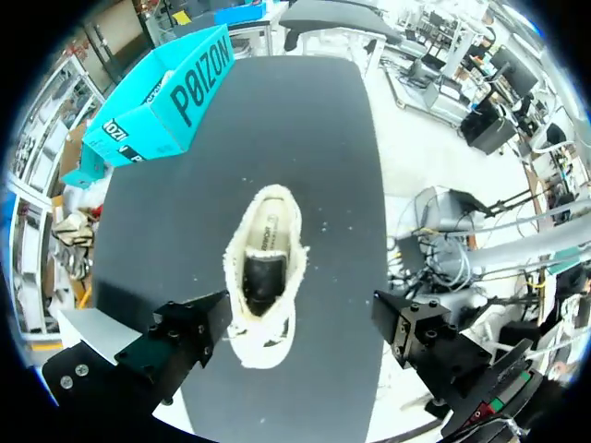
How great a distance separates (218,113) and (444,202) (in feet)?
3.35

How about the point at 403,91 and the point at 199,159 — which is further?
the point at 403,91

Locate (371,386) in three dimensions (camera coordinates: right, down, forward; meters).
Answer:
(0.127, 0.284, 0.243)

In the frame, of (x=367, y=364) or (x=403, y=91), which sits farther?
(x=403, y=91)

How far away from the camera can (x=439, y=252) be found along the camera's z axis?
34.02 inches

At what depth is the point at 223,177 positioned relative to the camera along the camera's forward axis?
1.080 feet

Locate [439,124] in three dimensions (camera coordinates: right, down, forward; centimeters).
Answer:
(133.6, -98.6, 133.3)

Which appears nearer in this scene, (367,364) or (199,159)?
(367,364)

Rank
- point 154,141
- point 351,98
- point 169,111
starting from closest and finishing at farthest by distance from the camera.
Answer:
1. point 169,111
2. point 154,141
3. point 351,98

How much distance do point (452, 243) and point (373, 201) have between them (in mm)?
715

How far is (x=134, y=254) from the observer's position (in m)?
0.29

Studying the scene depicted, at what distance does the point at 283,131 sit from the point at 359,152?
0.15 metres

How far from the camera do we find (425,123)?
4.325 ft

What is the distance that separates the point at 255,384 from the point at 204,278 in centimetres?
20.2

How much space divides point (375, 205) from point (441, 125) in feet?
6.07

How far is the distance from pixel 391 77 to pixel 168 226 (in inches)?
85.61

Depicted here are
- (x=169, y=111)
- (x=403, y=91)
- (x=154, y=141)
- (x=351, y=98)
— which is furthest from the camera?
(x=403, y=91)

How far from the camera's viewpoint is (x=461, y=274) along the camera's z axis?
0.68 meters

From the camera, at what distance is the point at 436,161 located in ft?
3.99

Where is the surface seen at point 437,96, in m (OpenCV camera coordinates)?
(1.168, -1.111, 1.072)

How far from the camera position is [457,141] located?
4.259 feet

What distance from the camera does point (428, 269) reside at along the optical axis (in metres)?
0.88

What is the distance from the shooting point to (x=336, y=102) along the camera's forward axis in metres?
0.38
